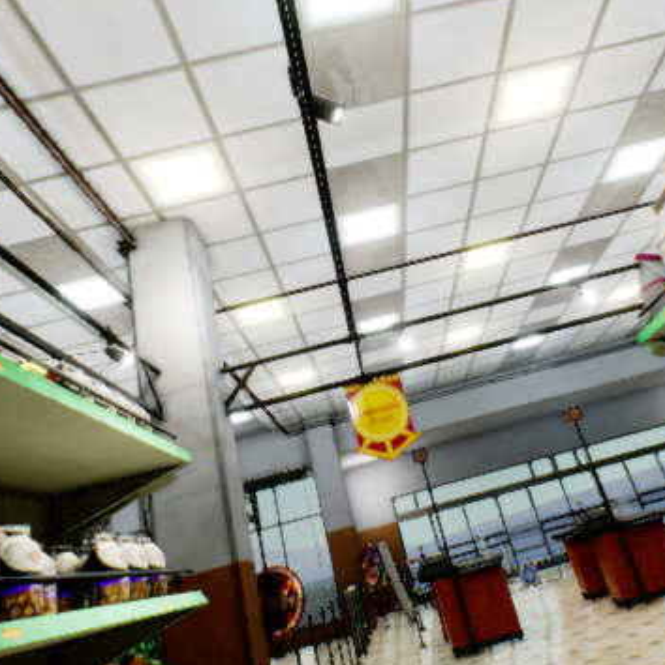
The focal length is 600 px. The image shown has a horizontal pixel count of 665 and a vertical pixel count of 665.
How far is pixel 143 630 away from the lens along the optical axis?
261 centimetres

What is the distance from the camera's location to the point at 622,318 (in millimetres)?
14102

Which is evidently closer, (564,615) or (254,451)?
(564,615)

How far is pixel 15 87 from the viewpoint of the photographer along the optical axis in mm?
4435

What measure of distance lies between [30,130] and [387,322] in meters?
7.14

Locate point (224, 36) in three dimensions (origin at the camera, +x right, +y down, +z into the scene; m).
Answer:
(-0.80, -2.24, 4.37)

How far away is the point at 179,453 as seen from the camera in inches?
107

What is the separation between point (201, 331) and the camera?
19.6ft

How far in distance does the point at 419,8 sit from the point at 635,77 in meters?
2.79

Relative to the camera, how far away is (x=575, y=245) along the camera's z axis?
9.43m

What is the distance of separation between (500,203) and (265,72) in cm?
400

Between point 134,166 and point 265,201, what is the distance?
1468 millimetres

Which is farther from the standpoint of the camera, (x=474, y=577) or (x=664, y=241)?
(x=474, y=577)

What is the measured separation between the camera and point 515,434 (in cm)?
1843

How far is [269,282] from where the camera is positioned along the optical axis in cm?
827

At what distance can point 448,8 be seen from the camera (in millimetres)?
4536

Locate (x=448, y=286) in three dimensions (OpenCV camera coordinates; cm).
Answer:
(194, -81, 982)

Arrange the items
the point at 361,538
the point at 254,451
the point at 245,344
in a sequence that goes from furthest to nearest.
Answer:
the point at 361,538, the point at 254,451, the point at 245,344

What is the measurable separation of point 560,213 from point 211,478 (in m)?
5.94

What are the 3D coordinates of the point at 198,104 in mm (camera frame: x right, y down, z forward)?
(-1115, -1938, 4955)

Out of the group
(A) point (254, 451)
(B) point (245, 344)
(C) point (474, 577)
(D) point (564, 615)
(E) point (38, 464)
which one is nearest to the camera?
(E) point (38, 464)

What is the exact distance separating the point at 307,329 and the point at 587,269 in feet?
16.9

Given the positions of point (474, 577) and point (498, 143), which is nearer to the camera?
point (498, 143)
